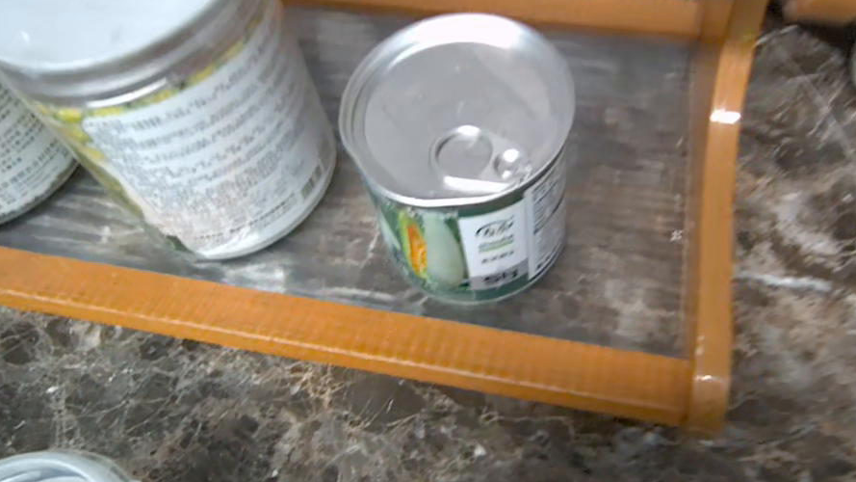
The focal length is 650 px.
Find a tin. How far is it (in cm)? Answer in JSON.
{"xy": [458, 103], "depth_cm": 20.9}
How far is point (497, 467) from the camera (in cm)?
22.6
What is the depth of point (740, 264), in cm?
26.1
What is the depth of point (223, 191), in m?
0.23
